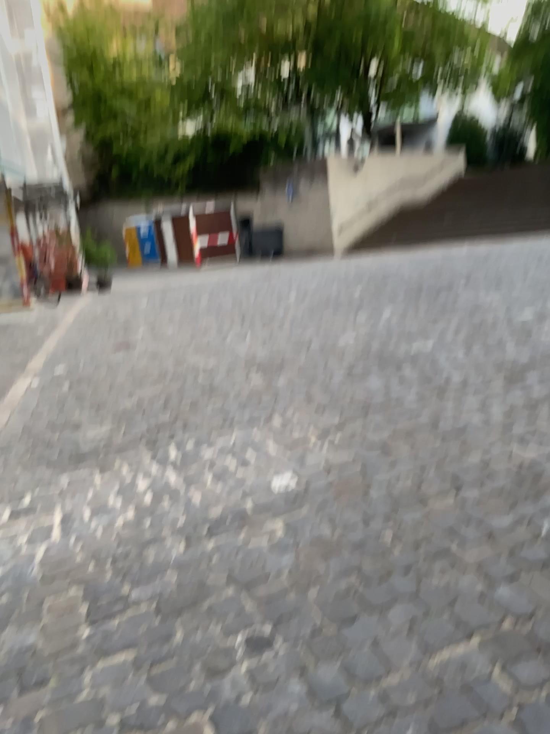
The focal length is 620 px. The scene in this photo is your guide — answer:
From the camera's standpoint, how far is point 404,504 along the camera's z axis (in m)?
2.73

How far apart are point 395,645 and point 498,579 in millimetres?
484

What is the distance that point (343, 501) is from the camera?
284cm

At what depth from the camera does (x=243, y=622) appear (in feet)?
7.09

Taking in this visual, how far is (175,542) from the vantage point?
9.02 ft

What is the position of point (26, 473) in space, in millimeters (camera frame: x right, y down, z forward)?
(-1570, 678, 3861)

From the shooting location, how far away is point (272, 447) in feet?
12.0

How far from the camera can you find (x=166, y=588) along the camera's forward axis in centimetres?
242

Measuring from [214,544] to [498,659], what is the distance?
126cm

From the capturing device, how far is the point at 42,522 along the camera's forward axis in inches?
124

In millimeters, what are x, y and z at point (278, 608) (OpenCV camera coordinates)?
(6, 869, 2203)

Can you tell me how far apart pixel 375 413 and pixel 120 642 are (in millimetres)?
2356

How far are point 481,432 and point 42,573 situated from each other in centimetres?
232

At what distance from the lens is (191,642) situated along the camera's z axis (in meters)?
2.11

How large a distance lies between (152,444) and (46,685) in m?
2.15

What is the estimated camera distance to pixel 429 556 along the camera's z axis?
7.69ft

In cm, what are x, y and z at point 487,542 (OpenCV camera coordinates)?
(81, 68, 238)

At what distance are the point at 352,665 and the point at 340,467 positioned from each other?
138 cm
